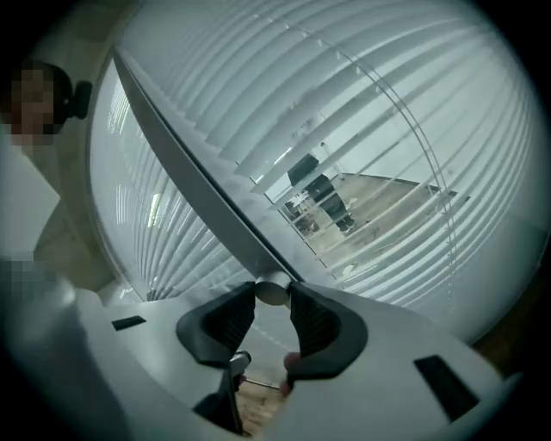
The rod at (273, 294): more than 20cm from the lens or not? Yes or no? no
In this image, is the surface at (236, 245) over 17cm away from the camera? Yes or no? no
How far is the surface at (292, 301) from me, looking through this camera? 9.6cm
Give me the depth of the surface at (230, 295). 7.6cm
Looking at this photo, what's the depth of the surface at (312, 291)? 8.0cm
